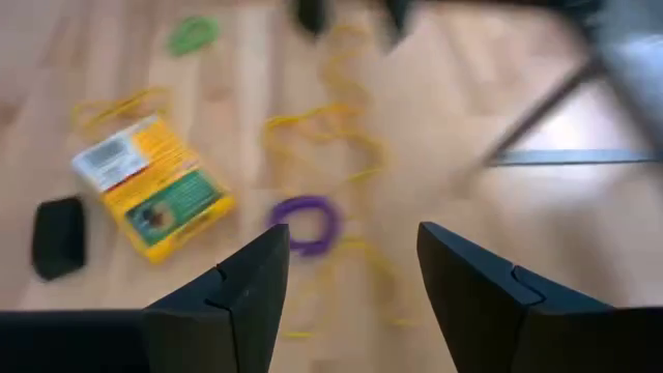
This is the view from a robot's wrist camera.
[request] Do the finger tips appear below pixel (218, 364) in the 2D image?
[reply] no
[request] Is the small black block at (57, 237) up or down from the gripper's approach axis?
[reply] down
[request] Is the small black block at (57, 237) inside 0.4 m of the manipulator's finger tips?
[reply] yes
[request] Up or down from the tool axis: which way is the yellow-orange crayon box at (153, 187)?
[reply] down
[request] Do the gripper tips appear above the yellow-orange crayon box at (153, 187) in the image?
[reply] no
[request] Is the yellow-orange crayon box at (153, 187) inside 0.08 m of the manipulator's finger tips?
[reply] no
